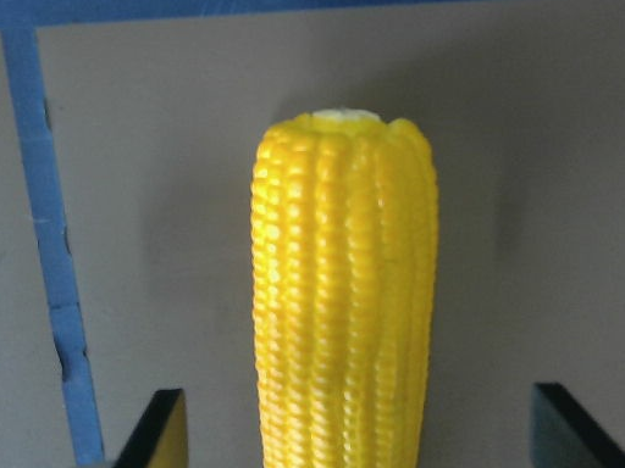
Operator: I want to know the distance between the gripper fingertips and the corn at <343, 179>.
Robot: 66 mm, roughly.
